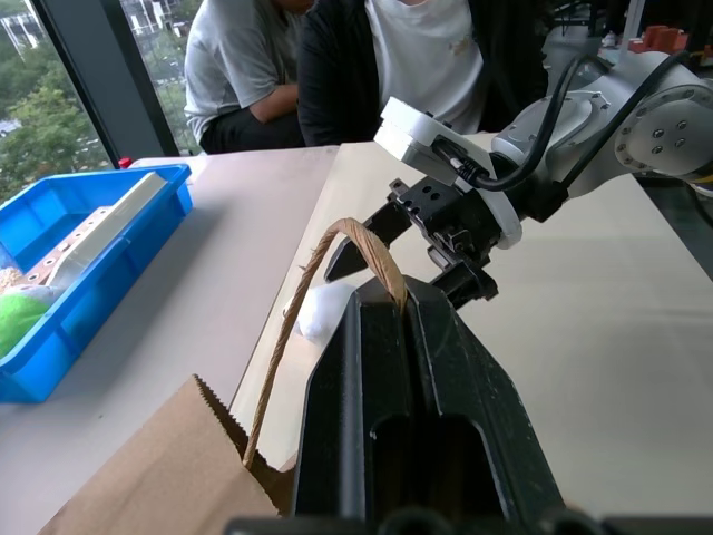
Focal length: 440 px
[INFO] the surface at (263, 251) vs the surface at (586, 132) depth delta: 25.1 cm
[INFO] the surface at (197, 319) distance to camera: 42.9 cm
[INFO] the surface at (586, 132) / the surface at (51, 434) distance: 44.1 cm
[INFO] nearest pick (the surface at (173, 305), the surface at (51, 434)): The surface at (51, 434)
[INFO] lens-to-surface at (511, 412) distance: 6.4 cm
[INFO] depth of the surface at (132, 333): 42.5 cm
[INFO] Euclidean distance the surface at (132, 333) to the surface at (263, 251): 16.1 cm
